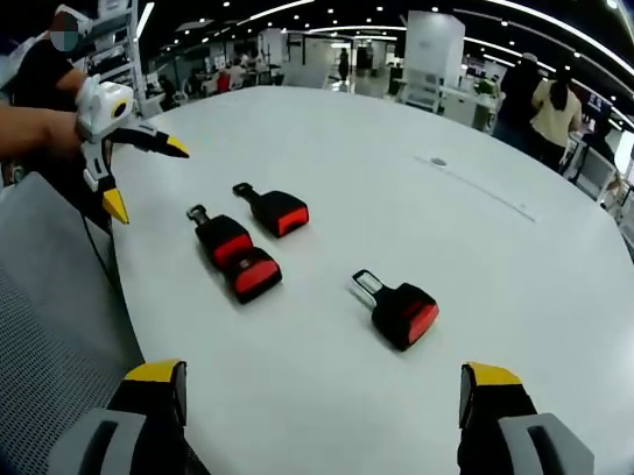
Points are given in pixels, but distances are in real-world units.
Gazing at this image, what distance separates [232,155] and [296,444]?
545 millimetres

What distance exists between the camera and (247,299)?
8.94 inches

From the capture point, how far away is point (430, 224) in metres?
0.334

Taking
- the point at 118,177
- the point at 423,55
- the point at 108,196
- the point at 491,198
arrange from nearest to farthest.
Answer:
the point at 108,196 → the point at 491,198 → the point at 118,177 → the point at 423,55

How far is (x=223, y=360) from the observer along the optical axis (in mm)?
190

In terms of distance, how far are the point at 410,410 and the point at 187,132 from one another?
950 mm

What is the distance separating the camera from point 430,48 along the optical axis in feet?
10.553

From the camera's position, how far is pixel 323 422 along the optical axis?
0.502ft

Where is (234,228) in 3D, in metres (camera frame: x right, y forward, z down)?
(-0.094, 0.273, -0.010)

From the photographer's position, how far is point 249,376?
0.181 meters

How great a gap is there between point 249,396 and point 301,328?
0.079 metres

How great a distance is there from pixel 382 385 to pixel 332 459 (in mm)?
75

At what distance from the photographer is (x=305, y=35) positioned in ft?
13.248

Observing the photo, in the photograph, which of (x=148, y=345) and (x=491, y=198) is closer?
(x=148, y=345)

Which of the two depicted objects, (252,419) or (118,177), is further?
(118,177)

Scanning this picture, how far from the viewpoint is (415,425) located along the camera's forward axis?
0.145m

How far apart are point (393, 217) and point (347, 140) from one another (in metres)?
0.324

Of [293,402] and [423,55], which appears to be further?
[423,55]

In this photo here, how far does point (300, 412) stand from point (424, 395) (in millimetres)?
105

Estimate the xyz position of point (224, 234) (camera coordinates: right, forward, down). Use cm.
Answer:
(-10.4, 26.4, -0.4)

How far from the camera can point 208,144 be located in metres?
0.598

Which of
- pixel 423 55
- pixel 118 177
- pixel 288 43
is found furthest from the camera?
pixel 288 43

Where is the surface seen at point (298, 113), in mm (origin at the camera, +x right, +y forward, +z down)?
(-64, 810, -447)
